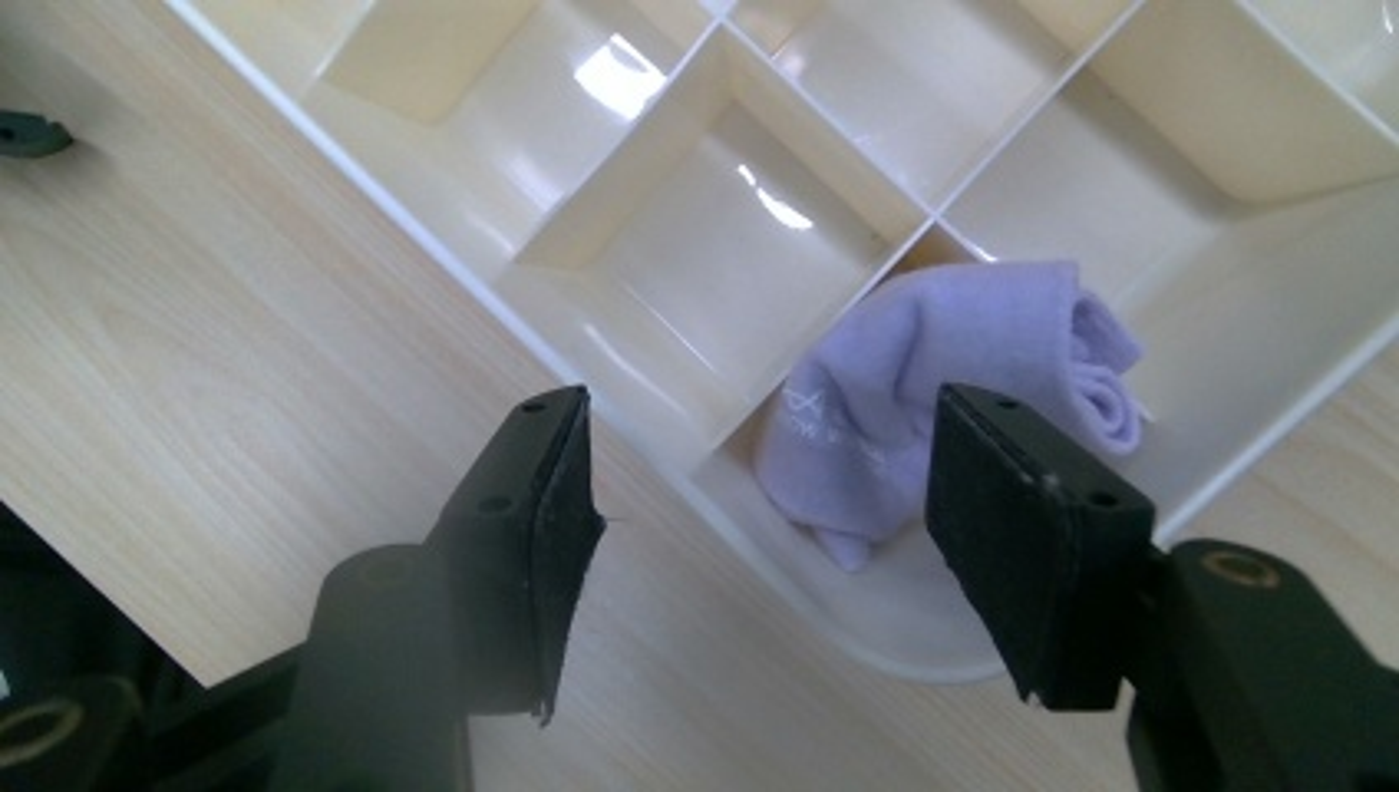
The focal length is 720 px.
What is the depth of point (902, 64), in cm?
17.9
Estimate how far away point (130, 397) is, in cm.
21.7
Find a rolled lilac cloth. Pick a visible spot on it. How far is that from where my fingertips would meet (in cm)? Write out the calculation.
Where the fingertips would meet: pixel (755, 437), depth ≈ 11.2 cm
Rolled lilac cloth: pixel (981, 331), depth ≈ 11.7 cm
Ahead = object depth - fingertip depth = 11.7 - 11.2 = 0.5 cm
Right of the fingertips ≈ 3.7 cm
Down from the fingertips ≈ -1.7 cm
Straight-line distance = √(ahead² + right² + down²) = √(0.5² + 3.7² + (-1.7)²) = 4.1 cm
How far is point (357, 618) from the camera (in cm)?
6.2
